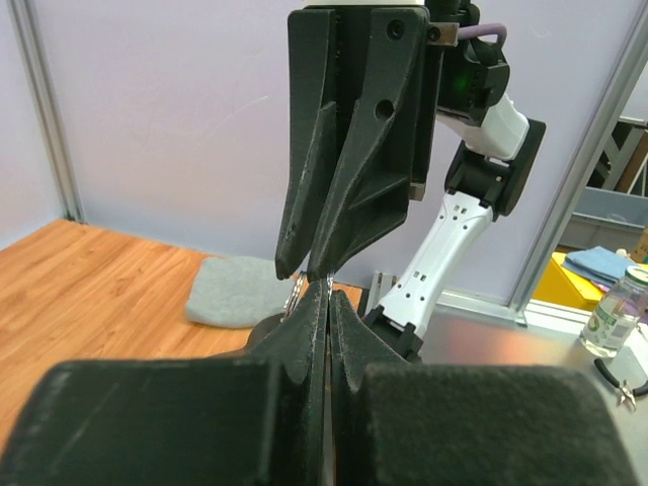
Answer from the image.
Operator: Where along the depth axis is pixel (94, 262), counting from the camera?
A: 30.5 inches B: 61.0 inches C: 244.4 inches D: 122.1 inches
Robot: A
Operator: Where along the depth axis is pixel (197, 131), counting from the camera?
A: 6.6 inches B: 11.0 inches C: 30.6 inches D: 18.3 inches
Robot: C
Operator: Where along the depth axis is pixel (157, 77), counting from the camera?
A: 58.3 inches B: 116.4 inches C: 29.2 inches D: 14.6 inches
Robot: C
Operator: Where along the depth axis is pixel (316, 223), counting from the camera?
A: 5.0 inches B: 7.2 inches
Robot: B
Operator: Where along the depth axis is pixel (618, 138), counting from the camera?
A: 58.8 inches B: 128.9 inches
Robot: B
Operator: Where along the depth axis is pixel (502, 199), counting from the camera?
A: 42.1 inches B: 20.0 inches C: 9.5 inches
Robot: B
